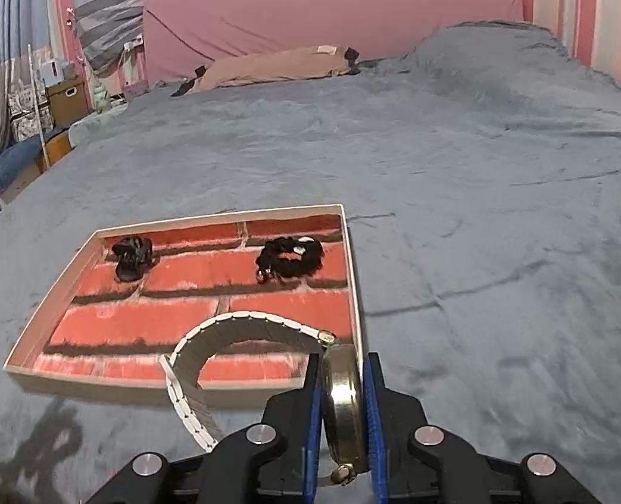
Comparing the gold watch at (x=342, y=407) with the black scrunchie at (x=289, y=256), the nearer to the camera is the gold watch.
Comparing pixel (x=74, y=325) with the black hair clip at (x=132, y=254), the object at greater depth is the black hair clip at (x=132, y=254).
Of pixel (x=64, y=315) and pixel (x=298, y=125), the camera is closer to pixel (x=64, y=315).
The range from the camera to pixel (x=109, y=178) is 69.4 cm.
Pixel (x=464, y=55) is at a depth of 113.6 cm.
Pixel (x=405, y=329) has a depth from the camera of 29.8 cm.
